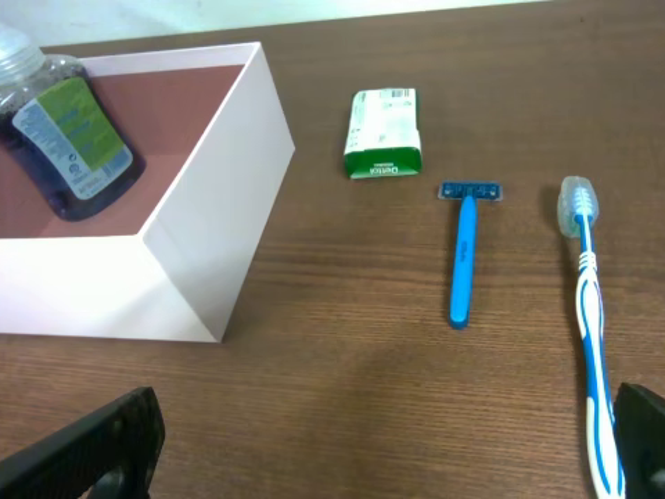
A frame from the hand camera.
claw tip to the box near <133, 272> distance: 7 inches
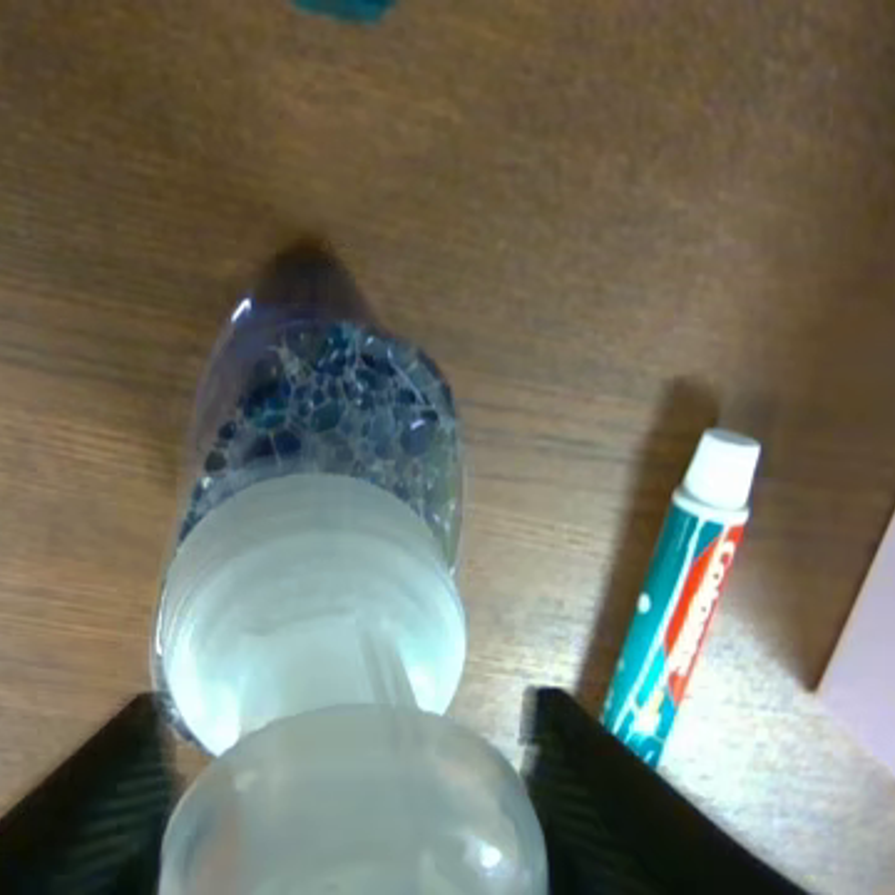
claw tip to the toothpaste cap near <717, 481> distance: 7 inches
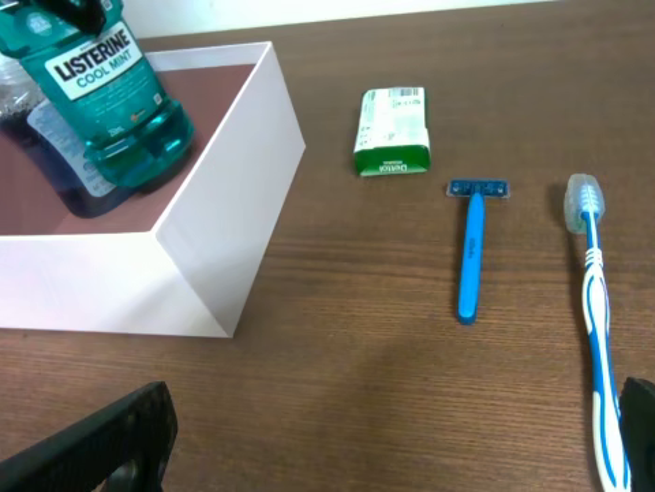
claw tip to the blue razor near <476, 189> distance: 9 inches
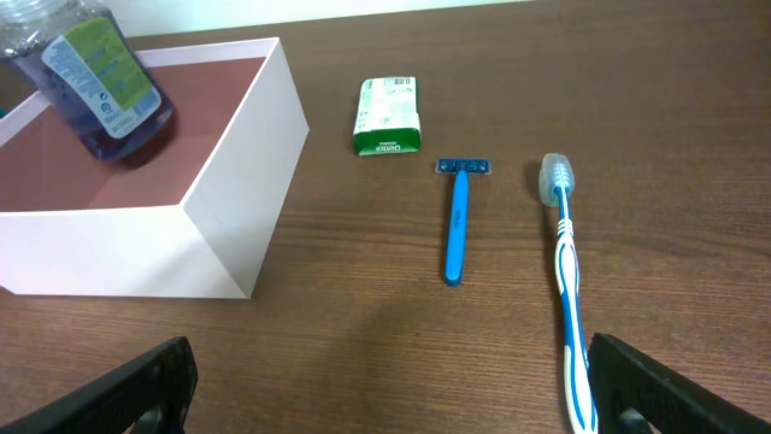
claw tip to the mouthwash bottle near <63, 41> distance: 13 inches
